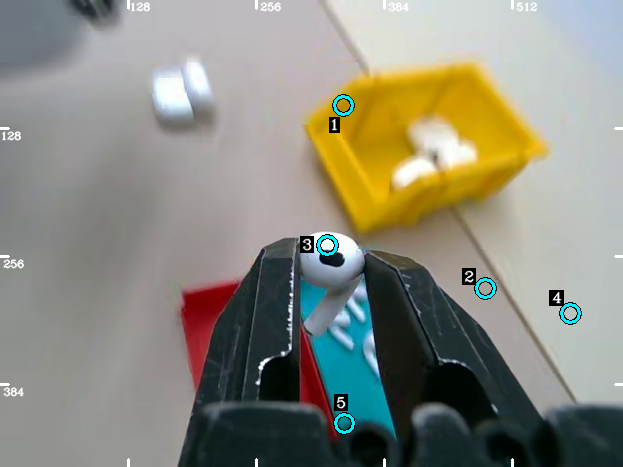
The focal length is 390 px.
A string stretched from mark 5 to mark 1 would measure twenty-four centimetres.
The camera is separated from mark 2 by thirty-three centimetres.
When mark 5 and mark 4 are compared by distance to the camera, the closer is mark 5.
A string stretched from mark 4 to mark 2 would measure nine centimetres.
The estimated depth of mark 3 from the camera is ten centimetres.
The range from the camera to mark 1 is thirty-two centimetres.
